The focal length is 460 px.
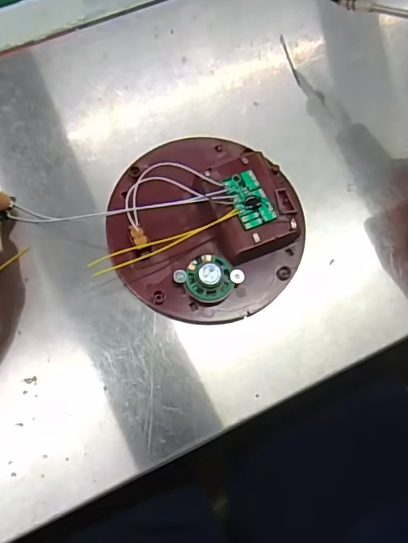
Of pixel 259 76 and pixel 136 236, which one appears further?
pixel 259 76

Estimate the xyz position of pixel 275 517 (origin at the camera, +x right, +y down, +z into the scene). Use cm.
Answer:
(6.4, 21.7, 39.8)

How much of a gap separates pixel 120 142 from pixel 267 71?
11.9cm

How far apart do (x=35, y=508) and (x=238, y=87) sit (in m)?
0.298

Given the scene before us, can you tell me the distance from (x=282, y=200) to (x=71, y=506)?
209 mm

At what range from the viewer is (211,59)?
34.3 centimetres

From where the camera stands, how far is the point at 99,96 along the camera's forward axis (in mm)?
329

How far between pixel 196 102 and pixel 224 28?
0.071 metres

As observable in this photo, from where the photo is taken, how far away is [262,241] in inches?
10.73

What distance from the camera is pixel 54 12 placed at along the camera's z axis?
0.343 metres

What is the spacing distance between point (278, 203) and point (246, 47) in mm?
144

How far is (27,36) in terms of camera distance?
0.337m

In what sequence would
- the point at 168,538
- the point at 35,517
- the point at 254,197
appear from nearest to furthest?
the point at 35,517
the point at 254,197
the point at 168,538

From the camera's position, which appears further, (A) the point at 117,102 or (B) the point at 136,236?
(A) the point at 117,102

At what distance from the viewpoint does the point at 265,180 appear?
0.943 feet

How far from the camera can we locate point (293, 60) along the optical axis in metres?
0.349

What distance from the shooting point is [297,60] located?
1.148 feet

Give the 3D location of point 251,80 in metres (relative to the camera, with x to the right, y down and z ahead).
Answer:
(0.034, -0.136, 0.341)

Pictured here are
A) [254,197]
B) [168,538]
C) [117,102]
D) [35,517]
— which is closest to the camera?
[35,517]

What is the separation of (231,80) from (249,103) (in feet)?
0.075

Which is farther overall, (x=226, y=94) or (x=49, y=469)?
(x=226, y=94)

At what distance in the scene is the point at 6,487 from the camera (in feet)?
0.769

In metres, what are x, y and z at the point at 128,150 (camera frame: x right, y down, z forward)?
(-0.052, -0.083, 0.320)
